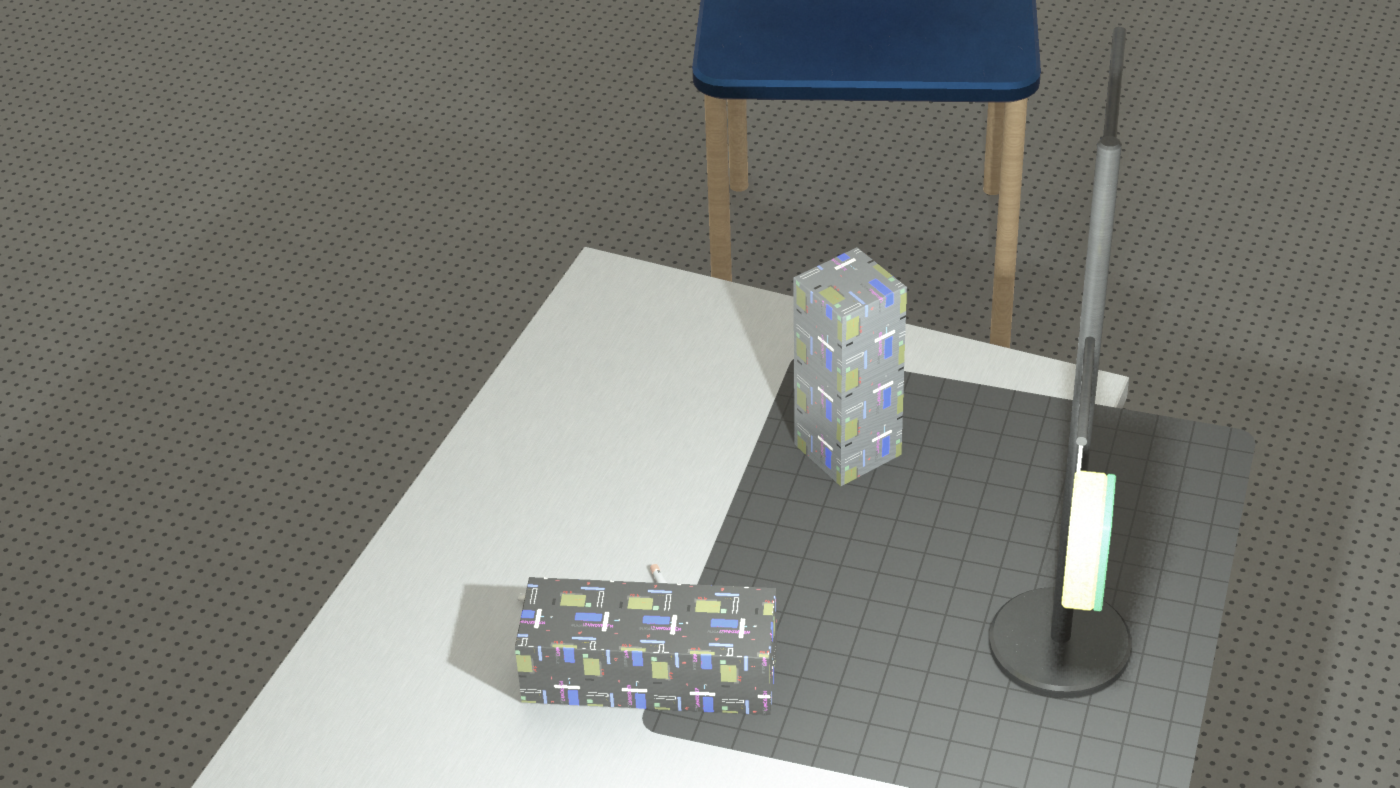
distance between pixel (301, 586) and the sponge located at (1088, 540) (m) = 1.56
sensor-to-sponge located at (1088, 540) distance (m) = 1.65
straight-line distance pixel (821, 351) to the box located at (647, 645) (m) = 0.32
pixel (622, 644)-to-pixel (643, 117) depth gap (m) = 1.82
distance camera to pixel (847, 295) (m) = 2.04
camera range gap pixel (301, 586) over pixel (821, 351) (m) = 0.93
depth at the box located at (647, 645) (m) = 1.92
